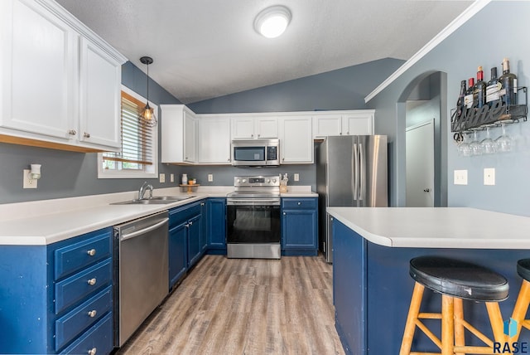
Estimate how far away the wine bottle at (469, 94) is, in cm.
157.1
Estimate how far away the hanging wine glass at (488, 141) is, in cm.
149.3
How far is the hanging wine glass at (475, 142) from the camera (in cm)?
160.1
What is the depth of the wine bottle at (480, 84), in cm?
148.3
